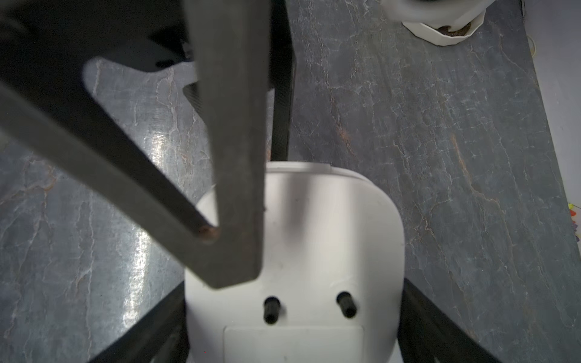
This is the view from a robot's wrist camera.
(1) Find the depth of the surface at [423, 348].
A. 1.7 cm
B. 7.4 cm
C. 3.6 cm
D. 0.8 cm
Solution: B. 7.4 cm
(2) Find the real distance, not the image one, between the surface at [390, 25] and the surface at [336, 250].
A. 36.4 cm
B. 19.3 cm
Solution: A. 36.4 cm
(3) Find the distance between the surface at [248, 348] and the camera.
A. 13.8 cm
B. 7.4 cm
Solution: B. 7.4 cm
(4) Camera distance of the surface at [147, 346]?
A. 3.4 cm
B. 6.3 cm
Solution: B. 6.3 cm
(5) Please tell me the depth of the surface at [141, 233] as seen from the camera.
A. 4.5 cm
B. 20.0 cm
C. 9.5 cm
D. 2.1 cm
Solution: B. 20.0 cm
